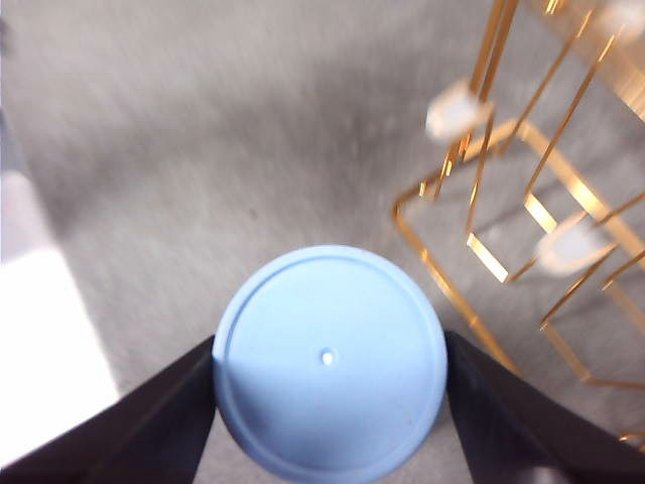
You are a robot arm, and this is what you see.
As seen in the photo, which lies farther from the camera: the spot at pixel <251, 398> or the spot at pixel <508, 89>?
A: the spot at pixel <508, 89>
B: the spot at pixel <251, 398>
A
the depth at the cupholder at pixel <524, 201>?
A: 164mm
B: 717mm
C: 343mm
C
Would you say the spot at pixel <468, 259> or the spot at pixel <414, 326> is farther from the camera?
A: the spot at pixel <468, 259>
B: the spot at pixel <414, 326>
A
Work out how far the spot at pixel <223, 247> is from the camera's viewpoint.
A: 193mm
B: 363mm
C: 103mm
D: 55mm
B
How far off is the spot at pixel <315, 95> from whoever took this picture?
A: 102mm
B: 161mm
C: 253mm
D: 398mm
D
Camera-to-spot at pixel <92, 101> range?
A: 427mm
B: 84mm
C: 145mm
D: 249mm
A
